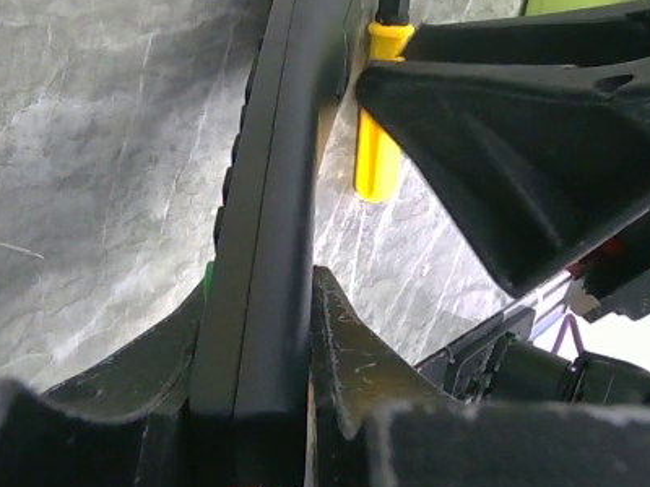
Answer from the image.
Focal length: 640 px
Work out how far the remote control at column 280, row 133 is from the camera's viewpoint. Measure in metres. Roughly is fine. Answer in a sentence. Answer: Its depth is about 0.11 meters.
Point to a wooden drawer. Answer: I don't see a wooden drawer.
